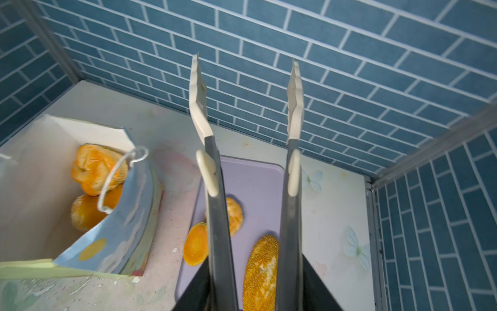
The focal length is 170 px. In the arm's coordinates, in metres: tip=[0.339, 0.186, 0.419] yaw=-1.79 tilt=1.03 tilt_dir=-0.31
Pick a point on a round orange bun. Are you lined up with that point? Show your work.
Round orange bun: at (195, 249)
Where the gripper would land if it went straight down: (226, 277)
Offset right in the image ≈ -0.076 m
Offset up in the image ≈ 0.051 m
Image right, in the arm's axes = (cos(yaw), sin(yaw)) = (cos(-1.79), sin(-1.79)) = (-0.217, -0.976)
Image up, in the arm's axes = (-sin(yaw), cos(yaw)) = (0.976, -0.217)
Move = offset right × image right + offset up × image up = -0.076 × (-0.217, -0.976) + 0.051 × (0.976, -0.217) = (0.066, 0.063) m
New position = tip + move = (0.339, 0.186) + (0.066, 0.063) = (0.405, 0.249) m
Length of the move = √(0.066² + 0.063²) = 0.091 m
Lined up (within 0.02 m)? 0.091 ≥ 0.02, so no
